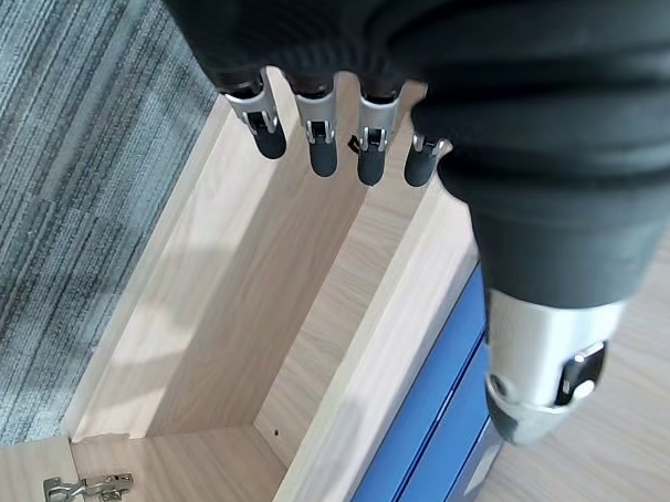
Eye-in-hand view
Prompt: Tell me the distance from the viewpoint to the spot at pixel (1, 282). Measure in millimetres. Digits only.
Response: 436

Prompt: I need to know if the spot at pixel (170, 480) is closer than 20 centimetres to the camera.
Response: nope

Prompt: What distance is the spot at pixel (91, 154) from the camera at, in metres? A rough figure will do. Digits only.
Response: 0.46

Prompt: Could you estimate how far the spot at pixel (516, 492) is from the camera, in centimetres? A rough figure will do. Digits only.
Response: 46

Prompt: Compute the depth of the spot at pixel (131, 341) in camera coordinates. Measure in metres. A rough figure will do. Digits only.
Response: 0.49

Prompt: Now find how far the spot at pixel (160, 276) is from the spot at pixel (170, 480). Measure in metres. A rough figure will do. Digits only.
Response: 0.30

